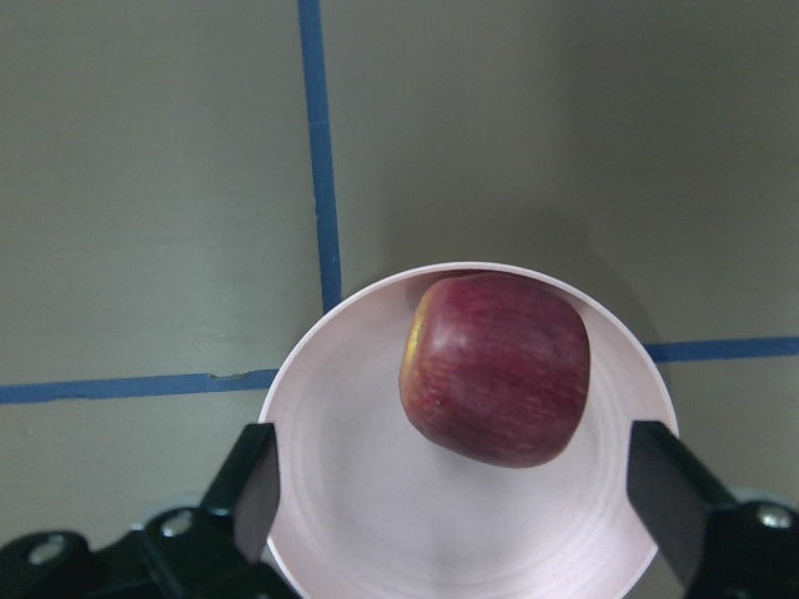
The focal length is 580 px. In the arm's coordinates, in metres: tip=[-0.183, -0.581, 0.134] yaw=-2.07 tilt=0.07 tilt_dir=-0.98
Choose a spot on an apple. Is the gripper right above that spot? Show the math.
Apple: pixel (495, 371)
Where the gripper would land: (439, 383)
Offset right in the picture ≈ 0.020 m
Offset up in the picture ≈ 0.005 m
Picture right, in the arm's axes = (cos(yaw), sin(yaw)) = (cos(-2.07), sin(-2.07)) = (-0.479, -0.878)
Picture up, in the arm's axes = (-sin(yaw), cos(yaw)) = (0.878, -0.479)
Move = offset right × picture right + offset up × picture up = 0.020 × (-0.479, -0.878) + 0.005 × (0.878, -0.479) = (-0.005, -0.020) m
Goal = tip + move = (-0.183, -0.581) + (-0.005, -0.020) = (-0.188, -0.601) m
Length of the move = √((-0.005)² + (-0.020)²) = 0.021 m
Lined up (within 0.02 m)? 0.021 ≥ 0.02, so no
